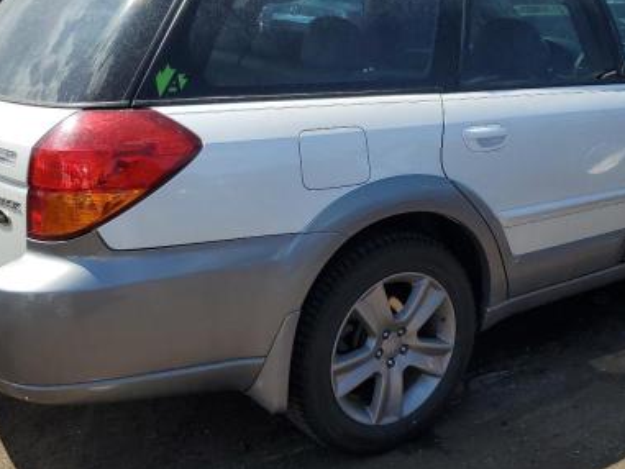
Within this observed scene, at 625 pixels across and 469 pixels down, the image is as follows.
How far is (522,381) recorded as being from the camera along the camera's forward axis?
3.77 meters

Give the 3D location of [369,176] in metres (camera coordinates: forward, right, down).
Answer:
(2.90, 0.19, -0.19)

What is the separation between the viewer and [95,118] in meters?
2.58

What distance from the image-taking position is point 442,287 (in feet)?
10.6

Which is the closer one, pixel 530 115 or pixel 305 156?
pixel 305 156

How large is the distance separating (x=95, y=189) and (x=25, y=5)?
1.06 m

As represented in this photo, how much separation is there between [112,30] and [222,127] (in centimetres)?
45

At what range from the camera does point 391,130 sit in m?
2.97

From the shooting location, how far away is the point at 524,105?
10.9 feet

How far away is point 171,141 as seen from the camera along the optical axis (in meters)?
2.60

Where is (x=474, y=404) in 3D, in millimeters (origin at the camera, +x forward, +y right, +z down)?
(3586, 649, 679)

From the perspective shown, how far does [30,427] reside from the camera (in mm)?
3503

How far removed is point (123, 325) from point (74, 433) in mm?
1040

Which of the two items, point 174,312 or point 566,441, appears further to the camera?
point 566,441

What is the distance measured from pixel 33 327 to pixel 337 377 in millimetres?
1008

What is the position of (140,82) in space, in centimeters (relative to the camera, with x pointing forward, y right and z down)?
(265, -49, -44)

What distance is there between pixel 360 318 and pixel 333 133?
65cm

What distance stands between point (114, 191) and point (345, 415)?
3.71 feet

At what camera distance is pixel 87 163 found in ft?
8.30

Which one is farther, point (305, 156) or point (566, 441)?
point (566, 441)

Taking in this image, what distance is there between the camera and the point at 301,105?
283 centimetres
